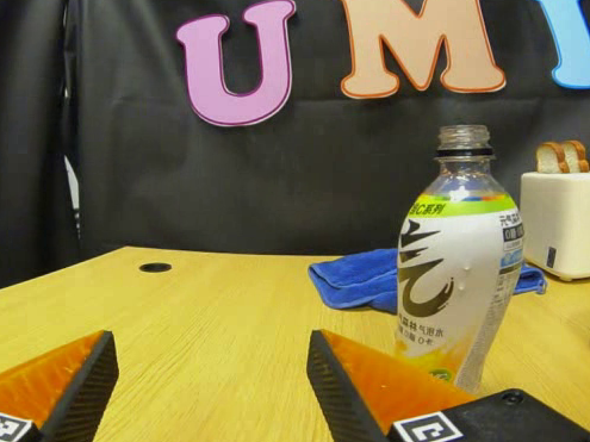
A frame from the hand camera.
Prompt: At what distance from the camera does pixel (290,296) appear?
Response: 0.564 m

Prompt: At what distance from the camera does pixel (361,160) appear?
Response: 0.889 m

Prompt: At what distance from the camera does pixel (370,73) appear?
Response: 0.847 m

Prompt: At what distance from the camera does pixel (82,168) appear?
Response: 0.966 m

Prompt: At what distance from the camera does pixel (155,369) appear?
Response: 0.334 m

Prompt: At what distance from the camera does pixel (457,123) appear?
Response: 0.833 m

